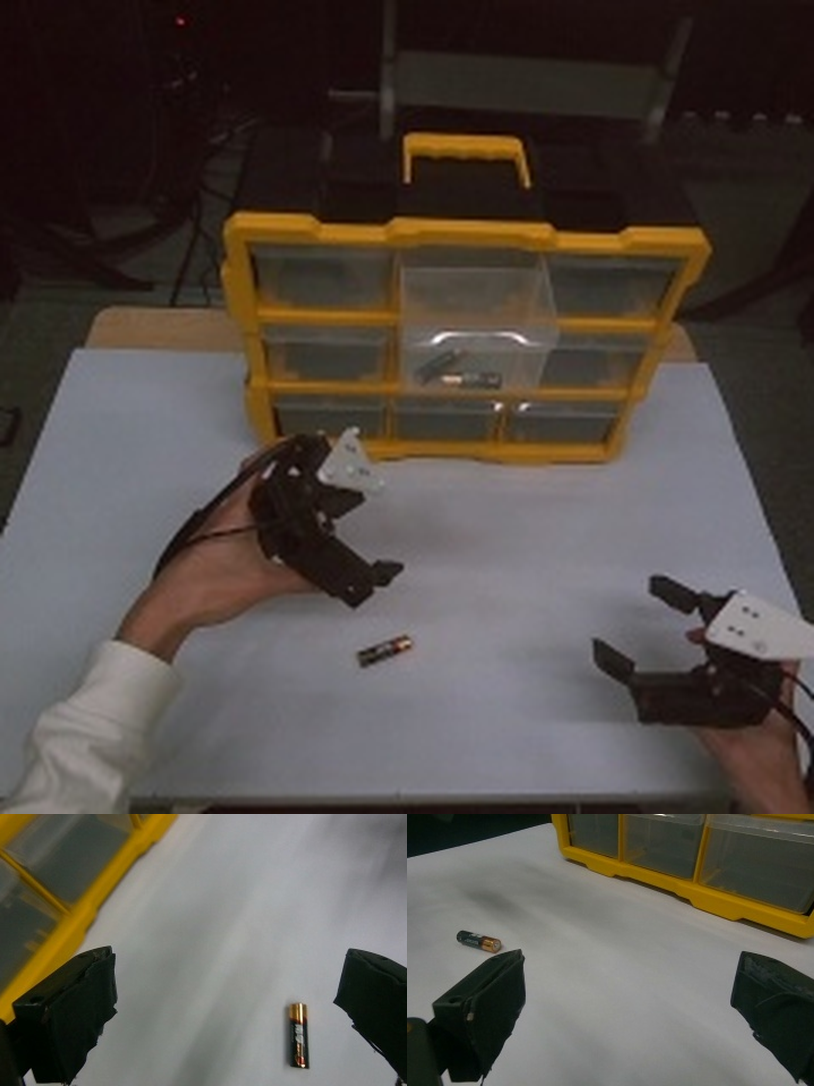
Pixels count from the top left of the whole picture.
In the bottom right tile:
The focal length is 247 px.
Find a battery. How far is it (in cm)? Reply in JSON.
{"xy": [479, 940], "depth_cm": 25.0}
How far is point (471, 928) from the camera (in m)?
0.289
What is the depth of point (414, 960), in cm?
24.9
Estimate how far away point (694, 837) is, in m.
0.276
